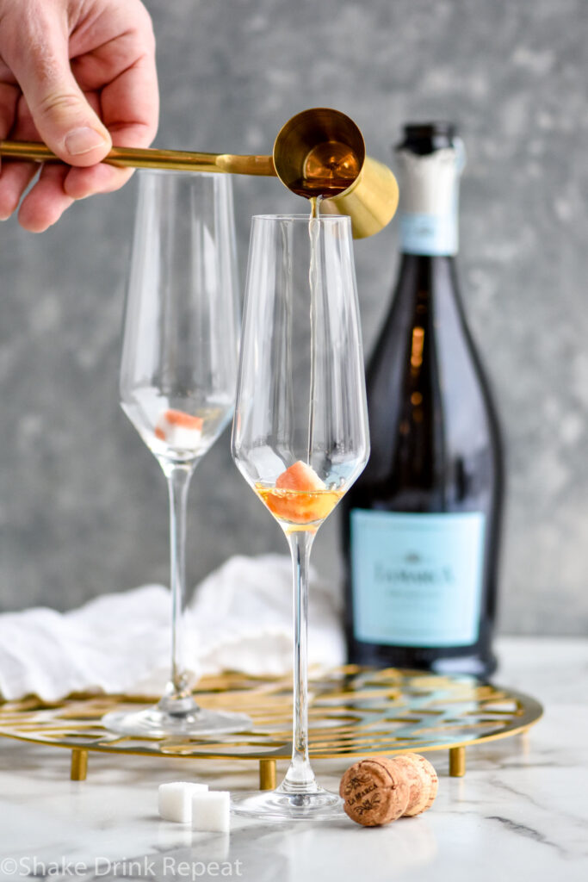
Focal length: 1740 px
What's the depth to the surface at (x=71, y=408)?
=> 117.0 centimetres
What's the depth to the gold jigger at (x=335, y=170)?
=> 74.4 centimetres
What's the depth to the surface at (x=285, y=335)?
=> 68.6 centimetres
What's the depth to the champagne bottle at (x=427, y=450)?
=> 102.3 centimetres
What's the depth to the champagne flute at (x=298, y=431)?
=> 68.3 centimetres
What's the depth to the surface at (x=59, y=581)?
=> 118.5 centimetres
